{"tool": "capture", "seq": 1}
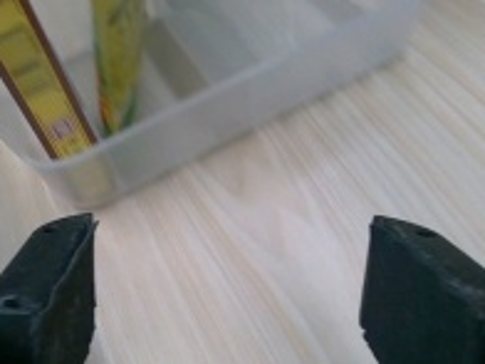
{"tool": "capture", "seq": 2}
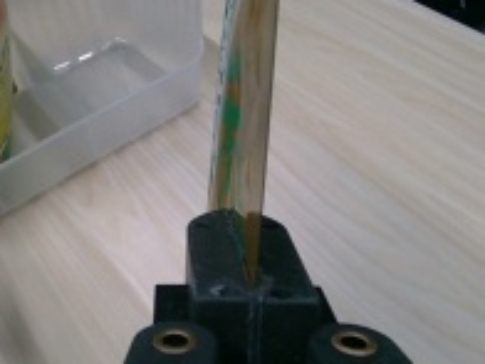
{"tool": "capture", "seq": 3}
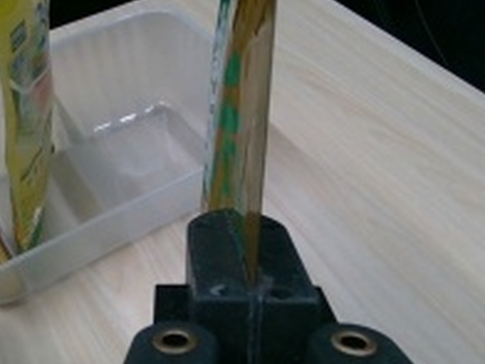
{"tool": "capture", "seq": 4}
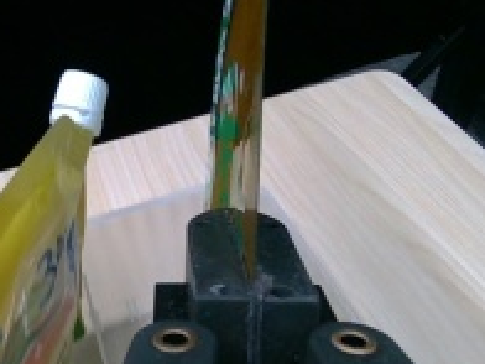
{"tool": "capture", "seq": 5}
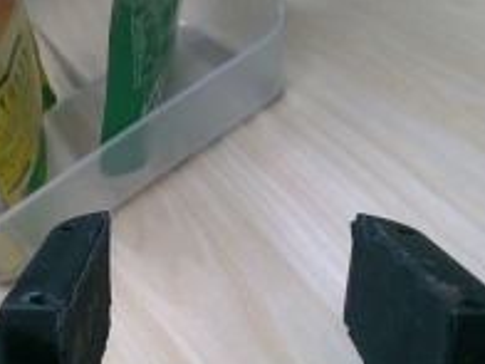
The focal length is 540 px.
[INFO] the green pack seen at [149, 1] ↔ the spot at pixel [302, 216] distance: 12.8 centimetres
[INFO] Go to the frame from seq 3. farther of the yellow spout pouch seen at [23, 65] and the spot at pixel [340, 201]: the spot at pixel [340, 201]
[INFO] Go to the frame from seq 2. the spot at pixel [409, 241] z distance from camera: 35.4 centimetres
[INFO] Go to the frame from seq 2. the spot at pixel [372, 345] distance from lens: 7.1 centimetres
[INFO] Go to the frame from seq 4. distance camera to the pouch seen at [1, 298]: 15.0 centimetres
